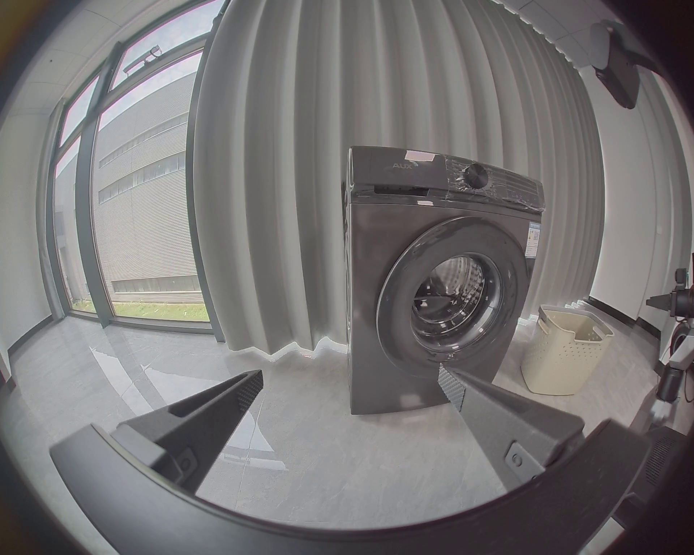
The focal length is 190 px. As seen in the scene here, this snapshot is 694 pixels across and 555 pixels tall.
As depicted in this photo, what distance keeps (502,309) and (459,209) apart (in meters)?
0.364

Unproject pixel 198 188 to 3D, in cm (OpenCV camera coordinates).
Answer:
(-63.6, -38.4, 63.8)

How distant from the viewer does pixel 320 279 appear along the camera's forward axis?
880 millimetres

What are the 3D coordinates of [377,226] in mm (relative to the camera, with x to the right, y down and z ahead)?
(67, -108, 391)

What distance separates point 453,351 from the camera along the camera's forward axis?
51.7cm

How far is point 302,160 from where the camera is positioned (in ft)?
2.206

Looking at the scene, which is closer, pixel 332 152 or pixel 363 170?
pixel 363 170

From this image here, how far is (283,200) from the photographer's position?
2.377ft

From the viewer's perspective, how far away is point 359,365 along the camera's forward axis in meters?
0.510

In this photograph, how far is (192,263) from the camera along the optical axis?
38.82 inches

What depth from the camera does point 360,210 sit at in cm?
37.9

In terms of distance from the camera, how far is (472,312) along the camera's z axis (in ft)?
1.846

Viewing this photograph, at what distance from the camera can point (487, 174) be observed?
34.1 cm

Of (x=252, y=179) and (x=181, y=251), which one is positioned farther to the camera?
(x=181, y=251)

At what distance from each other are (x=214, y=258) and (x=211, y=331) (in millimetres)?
604

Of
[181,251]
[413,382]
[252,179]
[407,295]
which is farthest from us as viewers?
[181,251]

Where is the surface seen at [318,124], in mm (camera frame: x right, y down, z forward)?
(-111, -632, 638)

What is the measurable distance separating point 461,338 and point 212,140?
1.238 meters

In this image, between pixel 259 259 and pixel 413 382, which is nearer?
pixel 413 382

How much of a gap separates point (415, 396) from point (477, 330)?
1.026 ft

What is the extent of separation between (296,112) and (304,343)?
1.067 metres

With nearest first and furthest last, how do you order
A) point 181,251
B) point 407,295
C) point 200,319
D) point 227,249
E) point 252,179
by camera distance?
point 407,295
point 252,179
point 227,249
point 181,251
point 200,319

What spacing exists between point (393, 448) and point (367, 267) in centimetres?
59.6
